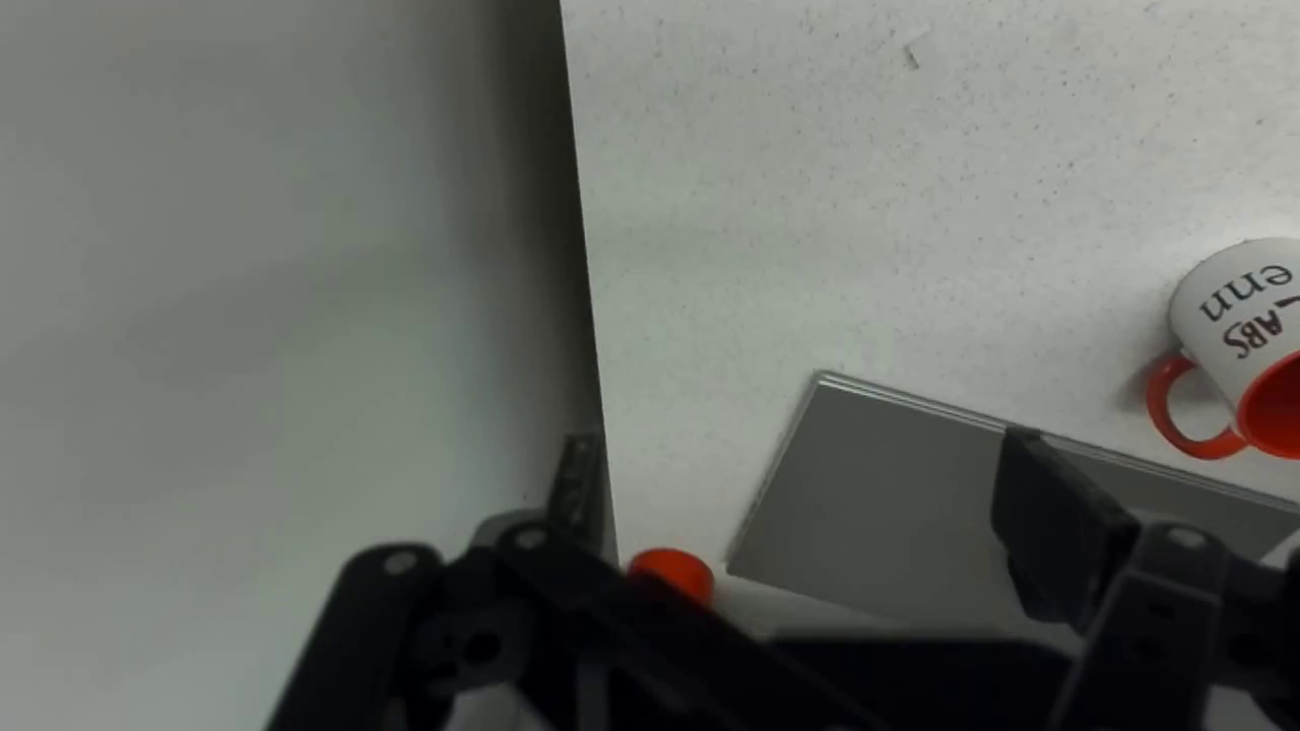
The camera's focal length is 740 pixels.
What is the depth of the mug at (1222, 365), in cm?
43.0
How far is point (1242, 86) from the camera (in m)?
0.39
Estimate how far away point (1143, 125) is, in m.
0.41
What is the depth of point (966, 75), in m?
0.40
